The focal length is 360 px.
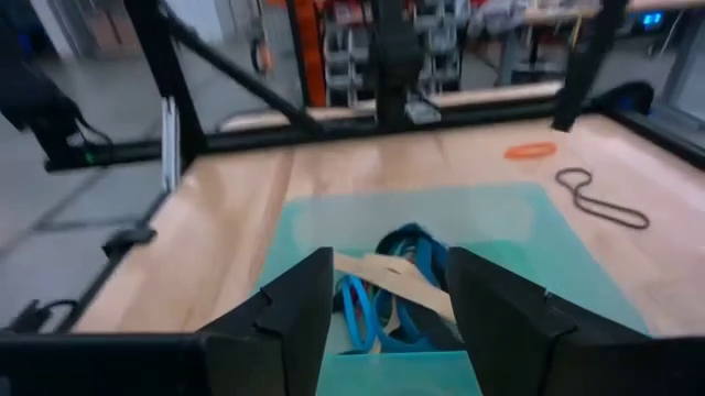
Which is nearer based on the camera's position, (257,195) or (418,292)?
(418,292)

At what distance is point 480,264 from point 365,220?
274mm

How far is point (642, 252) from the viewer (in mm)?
344

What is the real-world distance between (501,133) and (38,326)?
2.088 ft

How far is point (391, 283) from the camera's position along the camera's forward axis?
0.284 meters

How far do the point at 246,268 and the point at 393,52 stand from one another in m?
0.384

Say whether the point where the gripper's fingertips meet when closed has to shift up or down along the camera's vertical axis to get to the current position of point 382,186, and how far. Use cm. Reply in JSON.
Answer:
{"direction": "up", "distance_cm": 3.8}

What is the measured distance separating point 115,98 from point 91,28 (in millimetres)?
2111

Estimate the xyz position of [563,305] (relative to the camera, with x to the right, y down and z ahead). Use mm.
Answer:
(40, 20, 68)

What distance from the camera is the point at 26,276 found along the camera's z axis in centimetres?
167.9

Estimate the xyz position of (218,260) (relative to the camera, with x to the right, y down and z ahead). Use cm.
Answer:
(-15.1, 6.7, 39.8)

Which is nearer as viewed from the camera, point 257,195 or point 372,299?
point 372,299

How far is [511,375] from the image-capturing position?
71 mm

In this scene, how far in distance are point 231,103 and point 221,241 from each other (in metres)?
3.257

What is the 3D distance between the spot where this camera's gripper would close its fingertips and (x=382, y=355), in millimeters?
167

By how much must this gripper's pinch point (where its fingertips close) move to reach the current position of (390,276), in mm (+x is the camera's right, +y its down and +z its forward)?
(19, 43, 178)

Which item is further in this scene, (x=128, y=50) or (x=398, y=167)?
(x=128, y=50)

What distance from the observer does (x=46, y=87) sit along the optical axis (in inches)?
22.85

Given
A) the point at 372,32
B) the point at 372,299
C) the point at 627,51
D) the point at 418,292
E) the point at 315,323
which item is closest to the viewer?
the point at 315,323

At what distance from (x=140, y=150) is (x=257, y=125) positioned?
21.2 centimetres

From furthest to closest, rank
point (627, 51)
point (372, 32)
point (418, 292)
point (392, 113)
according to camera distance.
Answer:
point (627, 51)
point (392, 113)
point (372, 32)
point (418, 292)

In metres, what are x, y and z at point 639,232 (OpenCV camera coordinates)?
(0.297, 0.034, 0.367)

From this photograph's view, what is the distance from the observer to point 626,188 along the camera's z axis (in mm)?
433

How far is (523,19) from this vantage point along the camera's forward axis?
1.915 metres

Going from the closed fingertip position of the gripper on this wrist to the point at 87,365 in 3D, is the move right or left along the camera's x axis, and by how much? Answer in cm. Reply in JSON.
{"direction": "left", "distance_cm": 3.7}

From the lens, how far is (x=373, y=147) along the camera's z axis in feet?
1.961

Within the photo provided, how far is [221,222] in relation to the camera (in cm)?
46.0
